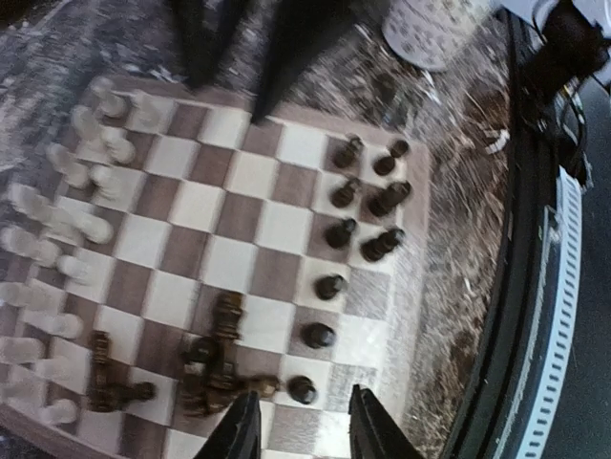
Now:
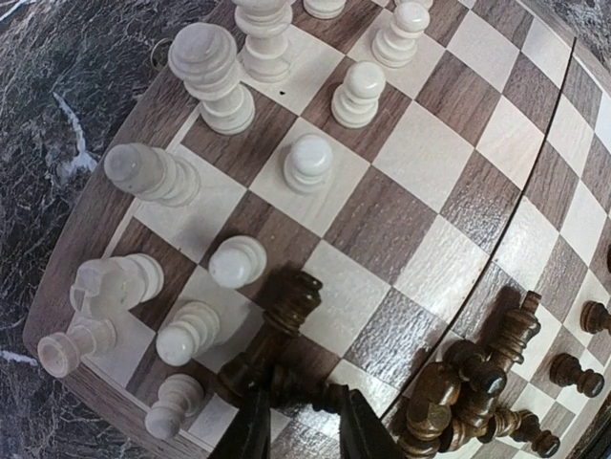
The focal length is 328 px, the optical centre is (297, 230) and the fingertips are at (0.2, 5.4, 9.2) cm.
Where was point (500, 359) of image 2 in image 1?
[222, 340]
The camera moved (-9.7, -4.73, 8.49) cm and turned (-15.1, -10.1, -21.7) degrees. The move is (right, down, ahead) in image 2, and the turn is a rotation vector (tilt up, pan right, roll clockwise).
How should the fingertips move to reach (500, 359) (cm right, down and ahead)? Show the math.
Match in image 1: (222, 340)
Lens distortion: too large to triangulate
Depth ≈ 9.9 cm
Right of the camera ≈ 7.5 cm
Down from the camera ≈ 4.7 cm
Offset = (right, down, depth) - fingertips = (7.5, 4.7, 9.9) - (0.2, 5.4, 9.2) = (7.3, -0.7, 0.7) cm
Between the fingers? no
